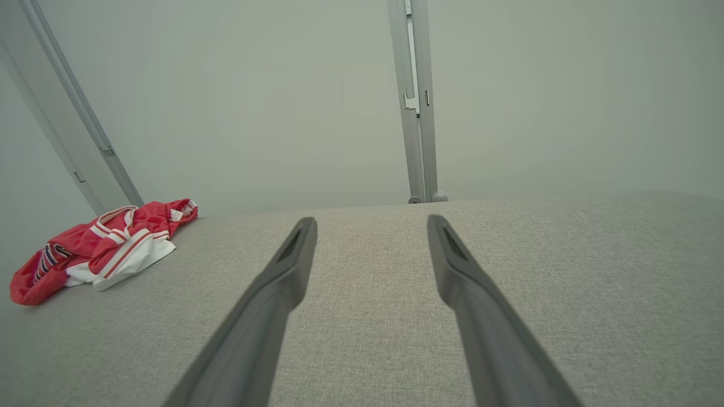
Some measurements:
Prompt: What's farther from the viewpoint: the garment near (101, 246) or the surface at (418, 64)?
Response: The surface at (418, 64) is deeper.

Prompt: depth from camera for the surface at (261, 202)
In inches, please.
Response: 35.0 inches, roughly.

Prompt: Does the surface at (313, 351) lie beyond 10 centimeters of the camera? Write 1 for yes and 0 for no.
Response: 1

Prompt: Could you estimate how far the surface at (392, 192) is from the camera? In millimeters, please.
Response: Maybe 776 millimeters.

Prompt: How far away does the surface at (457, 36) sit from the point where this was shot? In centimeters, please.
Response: About 57.8 centimeters.

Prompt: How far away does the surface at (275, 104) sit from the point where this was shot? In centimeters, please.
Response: Roughly 72.8 centimeters from the viewpoint.

